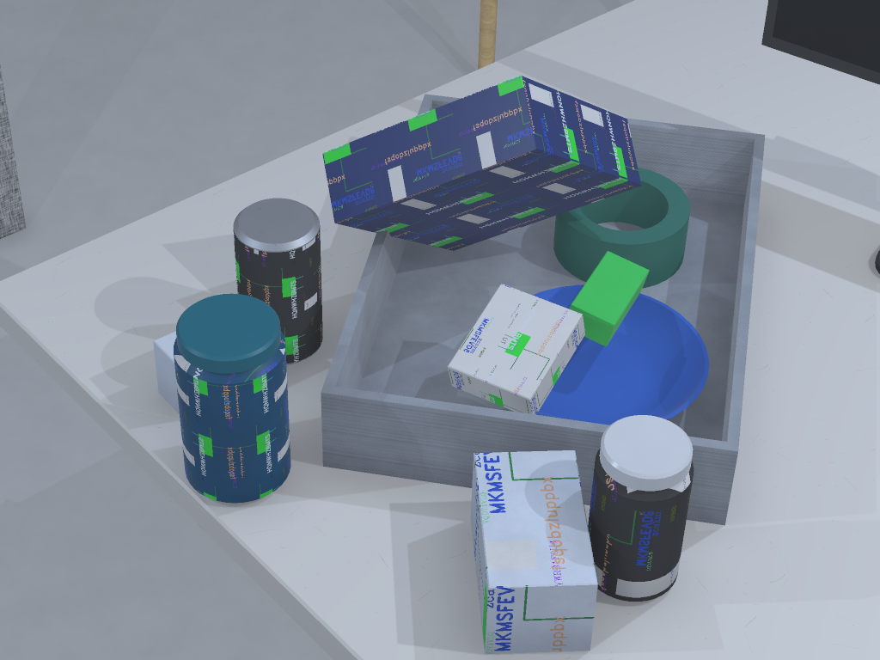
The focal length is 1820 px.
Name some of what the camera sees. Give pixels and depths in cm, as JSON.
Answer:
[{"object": "box", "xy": [532, 553], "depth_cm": 120.6}]

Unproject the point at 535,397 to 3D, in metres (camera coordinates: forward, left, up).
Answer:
(1.337, -0.070, -0.050)

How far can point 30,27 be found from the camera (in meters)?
3.20

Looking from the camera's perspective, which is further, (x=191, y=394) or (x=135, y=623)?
(x=135, y=623)

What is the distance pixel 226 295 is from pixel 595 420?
0.31 m

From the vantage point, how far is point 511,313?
1.37m

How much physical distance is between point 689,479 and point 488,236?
39.2cm

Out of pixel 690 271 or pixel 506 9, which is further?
pixel 506 9

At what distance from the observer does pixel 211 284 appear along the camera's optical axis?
1.52 m

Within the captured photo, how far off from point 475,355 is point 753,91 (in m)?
0.55

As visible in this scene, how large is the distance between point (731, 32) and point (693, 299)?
441mm

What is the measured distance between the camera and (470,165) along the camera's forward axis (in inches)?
53.13

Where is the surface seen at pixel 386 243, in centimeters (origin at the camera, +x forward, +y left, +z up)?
(145.9, 4.3, 6.9)

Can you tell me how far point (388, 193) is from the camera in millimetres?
1387

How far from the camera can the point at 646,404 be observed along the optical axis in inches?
55.48

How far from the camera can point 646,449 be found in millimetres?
1202

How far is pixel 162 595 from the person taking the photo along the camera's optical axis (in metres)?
2.21

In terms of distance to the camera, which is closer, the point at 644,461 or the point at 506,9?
the point at 644,461
